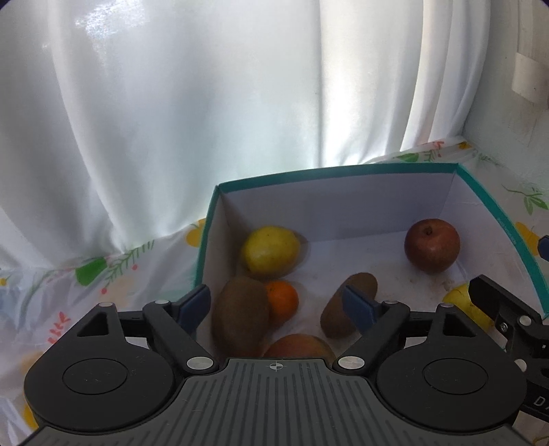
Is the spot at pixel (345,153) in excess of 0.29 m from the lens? Yes
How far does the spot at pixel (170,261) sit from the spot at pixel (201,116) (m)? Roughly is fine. 0.19 m
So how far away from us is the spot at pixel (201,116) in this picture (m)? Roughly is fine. Looks like 0.27 m.
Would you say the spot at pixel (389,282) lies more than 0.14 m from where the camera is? Yes
